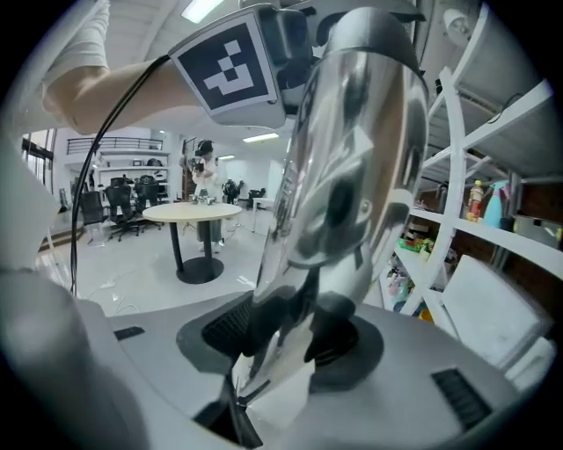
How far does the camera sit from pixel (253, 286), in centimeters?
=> 132.5
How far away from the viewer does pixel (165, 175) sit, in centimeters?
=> 301.6
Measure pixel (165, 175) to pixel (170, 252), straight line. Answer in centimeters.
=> 288.1
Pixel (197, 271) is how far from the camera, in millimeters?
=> 1377
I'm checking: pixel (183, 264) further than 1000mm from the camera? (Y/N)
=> Y
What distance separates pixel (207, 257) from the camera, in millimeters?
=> 1253
